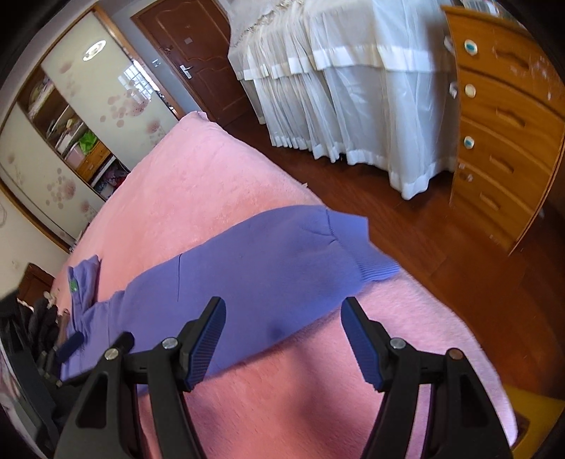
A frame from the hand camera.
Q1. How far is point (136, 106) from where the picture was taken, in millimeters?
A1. Its depth is about 1347 mm.

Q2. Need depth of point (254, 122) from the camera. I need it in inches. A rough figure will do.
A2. It's roughly 77 in from the lens.

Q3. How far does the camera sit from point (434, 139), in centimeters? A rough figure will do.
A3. It's 58 cm away.

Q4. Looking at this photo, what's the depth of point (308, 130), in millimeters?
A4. Estimated at 961 mm.

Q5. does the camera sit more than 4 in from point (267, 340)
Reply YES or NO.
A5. YES

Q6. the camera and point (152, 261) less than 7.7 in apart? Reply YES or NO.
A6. NO

